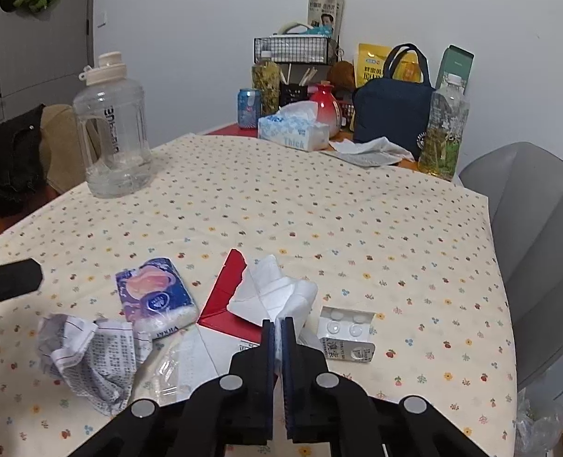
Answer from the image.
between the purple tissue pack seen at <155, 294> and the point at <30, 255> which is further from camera The point at <30, 255>, I'd say.
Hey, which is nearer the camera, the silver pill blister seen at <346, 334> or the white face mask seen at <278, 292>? Looks like the white face mask.
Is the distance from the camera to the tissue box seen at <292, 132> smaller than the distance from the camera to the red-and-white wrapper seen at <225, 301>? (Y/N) N
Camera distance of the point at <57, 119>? Roughly 19.9 in from the viewpoint.
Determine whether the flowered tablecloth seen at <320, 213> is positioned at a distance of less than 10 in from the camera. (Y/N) N
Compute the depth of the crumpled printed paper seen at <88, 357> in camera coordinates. Maybe 5.1 in.
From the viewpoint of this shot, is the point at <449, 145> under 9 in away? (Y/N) N
